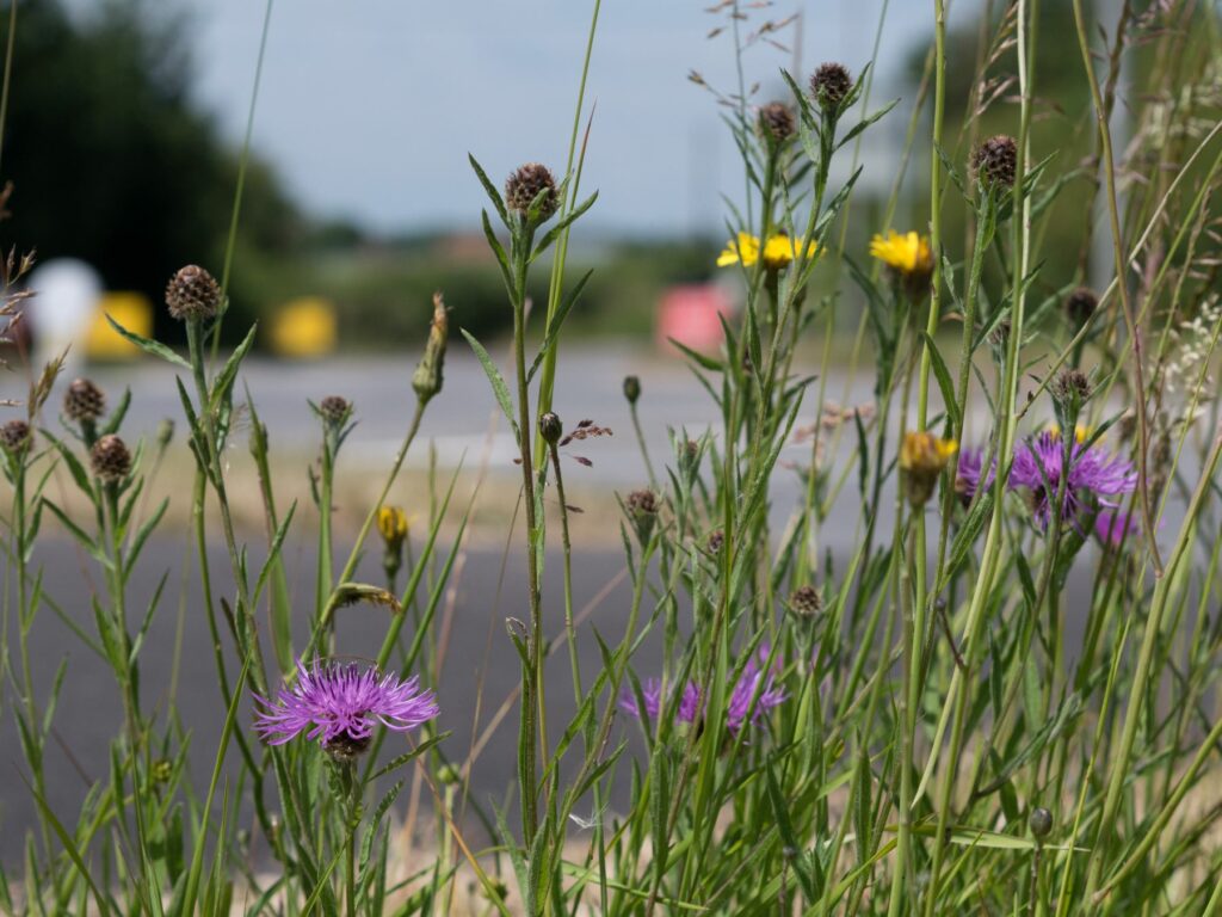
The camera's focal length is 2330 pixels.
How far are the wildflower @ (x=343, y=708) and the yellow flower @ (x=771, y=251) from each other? 17.9 cm
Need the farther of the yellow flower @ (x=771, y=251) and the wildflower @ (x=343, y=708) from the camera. The yellow flower
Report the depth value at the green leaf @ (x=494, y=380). 46.7 cm
